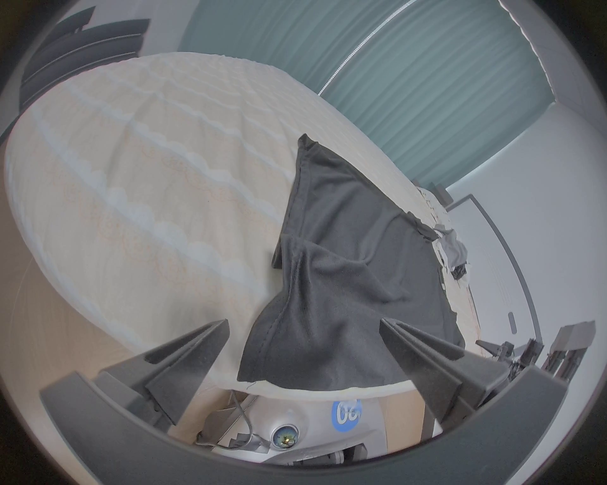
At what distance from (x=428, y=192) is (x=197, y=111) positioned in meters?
1.78

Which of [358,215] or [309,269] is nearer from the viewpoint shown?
[309,269]

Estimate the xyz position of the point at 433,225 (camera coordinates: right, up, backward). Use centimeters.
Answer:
(84.3, 11.1, -88.4)

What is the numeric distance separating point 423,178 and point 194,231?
217.6 cm

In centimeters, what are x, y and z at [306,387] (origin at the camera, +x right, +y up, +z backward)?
(0.3, -11.6, -10.5)

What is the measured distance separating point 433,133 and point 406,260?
1728 millimetres

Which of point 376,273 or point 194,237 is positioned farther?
point 376,273

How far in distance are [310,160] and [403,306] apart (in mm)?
277

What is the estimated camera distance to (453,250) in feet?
1.90

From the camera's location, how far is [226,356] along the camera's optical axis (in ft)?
0.29

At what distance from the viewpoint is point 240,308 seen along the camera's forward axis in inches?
4.12

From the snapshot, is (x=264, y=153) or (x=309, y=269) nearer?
(x=309, y=269)

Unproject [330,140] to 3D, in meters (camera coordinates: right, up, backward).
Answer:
(0.075, 0.278, -0.398)

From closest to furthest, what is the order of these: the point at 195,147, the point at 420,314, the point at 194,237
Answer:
1. the point at 194,237
2. the point at 195,147
3. the point at 420,314

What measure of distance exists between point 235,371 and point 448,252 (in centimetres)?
85.8

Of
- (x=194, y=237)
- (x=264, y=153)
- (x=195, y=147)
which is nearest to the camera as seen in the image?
(x=194, y=237)

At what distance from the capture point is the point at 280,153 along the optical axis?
0.22 m

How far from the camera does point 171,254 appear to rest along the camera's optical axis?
0.300 feet

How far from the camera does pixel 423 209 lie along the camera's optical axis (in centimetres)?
88.6

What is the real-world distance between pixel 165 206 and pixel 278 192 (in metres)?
0.12

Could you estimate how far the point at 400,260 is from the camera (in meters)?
0.28

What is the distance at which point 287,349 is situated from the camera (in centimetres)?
10.8

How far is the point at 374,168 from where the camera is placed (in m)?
0.55
